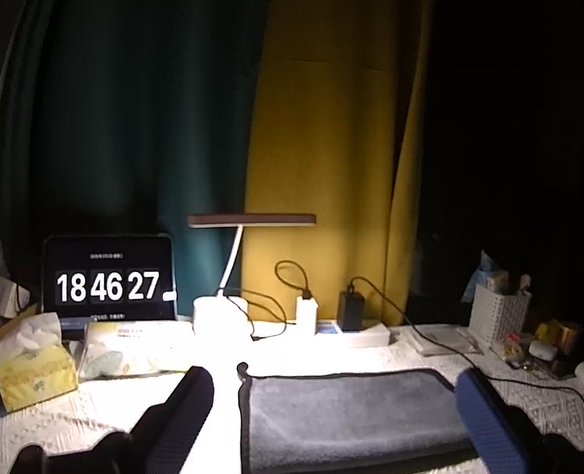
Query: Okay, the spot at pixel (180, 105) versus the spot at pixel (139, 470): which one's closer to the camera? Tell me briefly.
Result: The spot at pixel (139, 470), it seems.
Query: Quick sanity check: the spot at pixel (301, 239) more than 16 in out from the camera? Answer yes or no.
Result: Yes
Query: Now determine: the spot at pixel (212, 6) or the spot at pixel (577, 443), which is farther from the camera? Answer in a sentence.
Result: That's the spot at pixel (212, 6).
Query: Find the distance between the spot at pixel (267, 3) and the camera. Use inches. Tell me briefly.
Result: Depth: 20.2 in.
